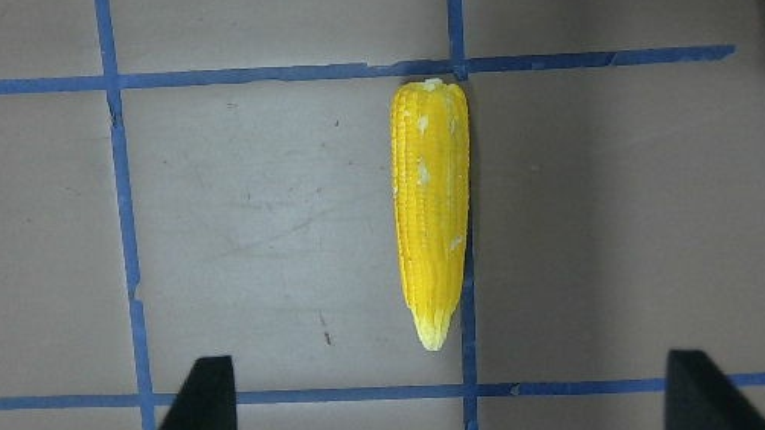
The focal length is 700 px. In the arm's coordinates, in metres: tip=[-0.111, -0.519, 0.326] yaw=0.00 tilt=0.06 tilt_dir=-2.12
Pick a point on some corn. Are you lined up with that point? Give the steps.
Corn: pixel (432, 133)
Spot straight below the gripper: (423, 141)
Gap right in the picture ~ 0.005 m
Gap up in the picture ~ 0.005 m
Picture right, in the arm's axes = (cos(yaw), sin(yaw)) = (cos(0.00), sin(0.00)) = (1.000, 0.000)
Picture up, in the arm's axes = (-sin(yaw), cos(yaw)) = (0.000, 1.000)
Move = gap right * picture right + gap up * picture up = 0.005 * (1.000, 0.000) + 0.005 * (0.000, 1.000) = (0.005, 0.005) m
New position = tip + move = (-0.111, -0.519) + (0.005, 0.005) = (-0.106, -0.514) m
Distance to move = sqrt(0.005**2 + 0.005**2) = 0.007 m
Lined up (within 0.02 m)? 0.007 < 0.02, so yes
